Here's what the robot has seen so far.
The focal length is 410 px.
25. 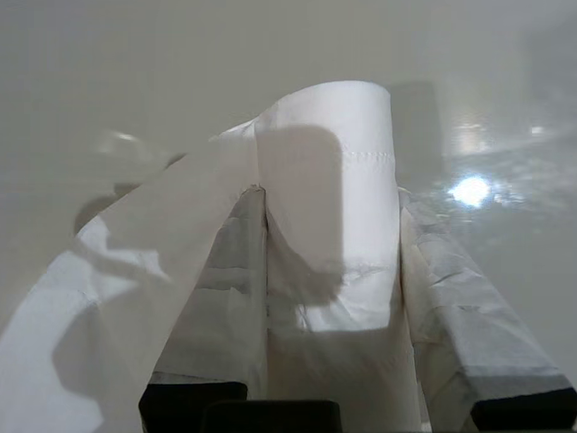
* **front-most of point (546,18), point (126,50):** Point (546,18)
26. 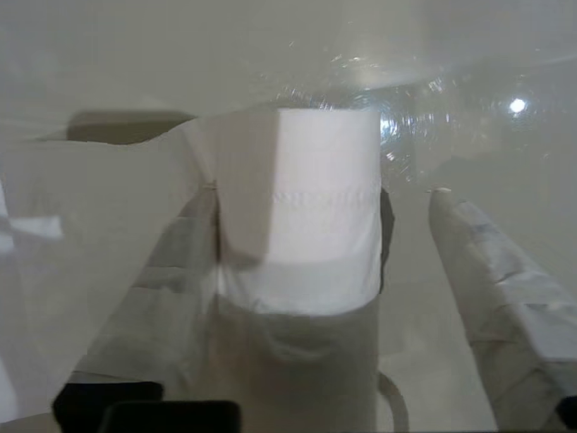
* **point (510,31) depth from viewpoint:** 6.2 inches
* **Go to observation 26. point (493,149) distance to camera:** 6.4 inches
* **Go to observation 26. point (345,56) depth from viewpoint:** 6.2 inches
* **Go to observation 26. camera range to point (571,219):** 6.7 inches
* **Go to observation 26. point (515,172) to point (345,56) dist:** 3.2 inches
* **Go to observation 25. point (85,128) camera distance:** 6.7 inches
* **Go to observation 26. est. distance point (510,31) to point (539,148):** 1.8 inches
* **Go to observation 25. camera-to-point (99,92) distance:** 6.6 inches
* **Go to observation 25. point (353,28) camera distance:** 6.1 inches
